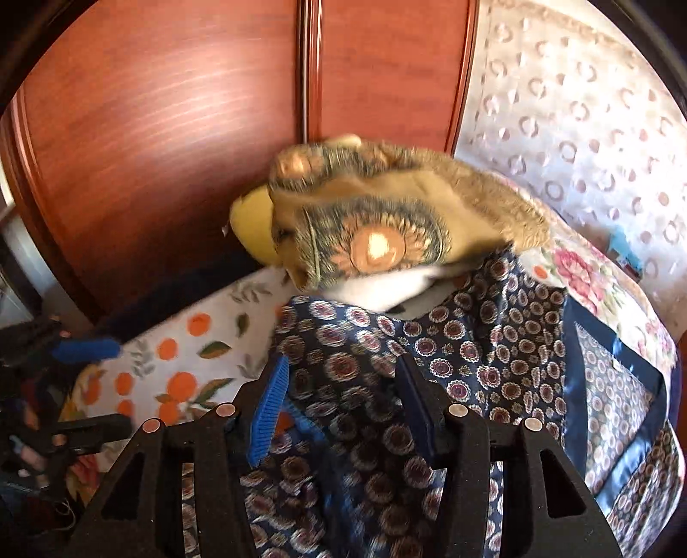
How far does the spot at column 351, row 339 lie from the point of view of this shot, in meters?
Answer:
0.126 m from the camera.
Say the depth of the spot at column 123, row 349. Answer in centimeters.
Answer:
About 15.1 cm.
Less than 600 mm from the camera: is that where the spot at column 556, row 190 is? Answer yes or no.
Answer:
No.
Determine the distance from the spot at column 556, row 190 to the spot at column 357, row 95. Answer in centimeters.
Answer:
Around 151.3 cm.
